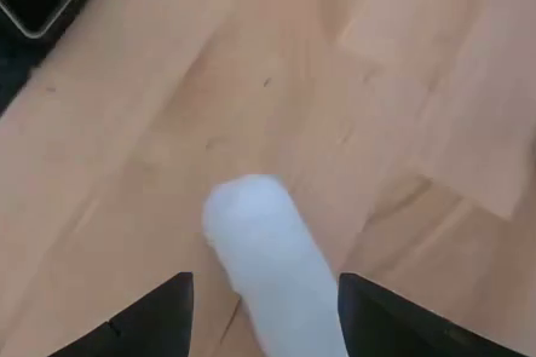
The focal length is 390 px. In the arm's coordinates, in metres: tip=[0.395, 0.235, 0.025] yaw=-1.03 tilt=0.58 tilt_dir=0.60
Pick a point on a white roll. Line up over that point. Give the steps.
White roll: at (282, 291)
Going straight down, the gripper lands at: (269, 290)
Gap right in the picture ~ 0.005 m
Gap up in the picture ~ -0.001 m
Picture right, in the arm's axes = (cos(yaw), sin(yaw)) = (cos(-1.03), sin(-1.03)) = (0.515, -0.857)
Picture up, in the arm's axes = (-sin(yaw), cos(yaw)) = (0.857, 0.515)
Move = gap right * picture right + gap up * picture up = 0.005 * (0.515, -0.857) + (-0.001) * (0.857, 0.515) = (0.002, -0.005) m
New position = tip + move = (0.395, 0.235) + (0.002, -0.005) = (0.397, 0.230) m
Distance to move = sqrt(0.002**2 + (-0.005)**2) = 0.005 m
Lined up already (within 0.02 m)? 0.005 < 0.02, so yes
